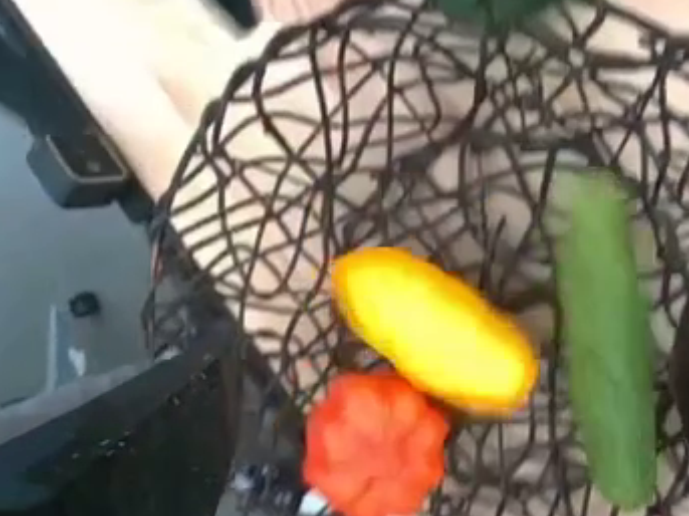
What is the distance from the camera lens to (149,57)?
450 mm

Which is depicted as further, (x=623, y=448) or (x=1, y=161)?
(x=1, y=161)

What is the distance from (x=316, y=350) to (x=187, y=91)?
7.49 inches

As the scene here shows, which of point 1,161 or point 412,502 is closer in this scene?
point 412,502

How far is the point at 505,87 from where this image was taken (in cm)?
33.6

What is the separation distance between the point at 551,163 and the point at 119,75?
0.993 ft

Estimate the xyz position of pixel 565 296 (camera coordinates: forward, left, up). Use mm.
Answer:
(313, -109, -19)

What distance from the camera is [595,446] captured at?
1.005 ft

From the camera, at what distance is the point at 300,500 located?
0.395m

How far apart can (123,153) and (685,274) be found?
1.211 feet

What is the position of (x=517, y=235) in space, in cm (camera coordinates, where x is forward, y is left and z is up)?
(35.2, -9.5, 1.2)

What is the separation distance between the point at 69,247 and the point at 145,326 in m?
1.381

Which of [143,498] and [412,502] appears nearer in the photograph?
[143,498]

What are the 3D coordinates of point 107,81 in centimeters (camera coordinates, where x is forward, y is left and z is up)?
(46.9, 16.4, 12.4)

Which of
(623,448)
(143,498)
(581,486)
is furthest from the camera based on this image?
(581,486)

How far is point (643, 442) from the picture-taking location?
0.978 ft

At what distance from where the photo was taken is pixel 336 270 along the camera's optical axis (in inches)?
13.33

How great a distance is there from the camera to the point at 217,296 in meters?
0.445

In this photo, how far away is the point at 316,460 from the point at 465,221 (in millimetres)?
150

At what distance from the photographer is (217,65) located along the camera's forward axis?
0.426 meters

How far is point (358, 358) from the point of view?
0.400m

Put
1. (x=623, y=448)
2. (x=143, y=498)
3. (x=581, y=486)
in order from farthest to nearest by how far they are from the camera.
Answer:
(x=581, y=486), (x=623, y=448), (x=143, y=498)

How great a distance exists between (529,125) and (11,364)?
5.641 feet
